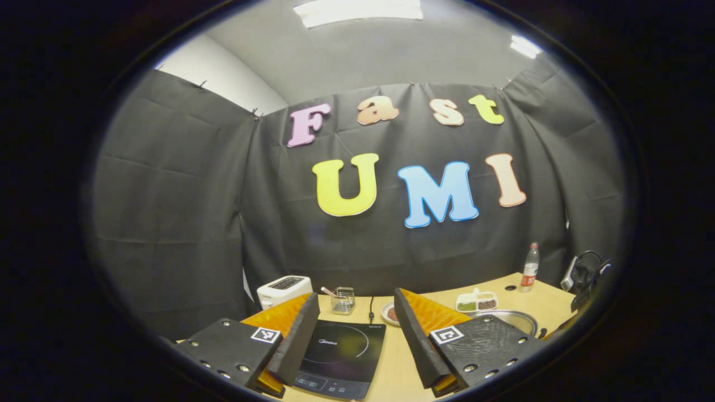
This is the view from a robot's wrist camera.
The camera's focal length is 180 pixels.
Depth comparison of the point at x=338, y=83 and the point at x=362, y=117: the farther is the point at x=338, y=83.
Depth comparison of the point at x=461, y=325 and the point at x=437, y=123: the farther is the point at x=437, y=123.
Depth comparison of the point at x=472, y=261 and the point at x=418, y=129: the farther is the point at x=418, y=129.
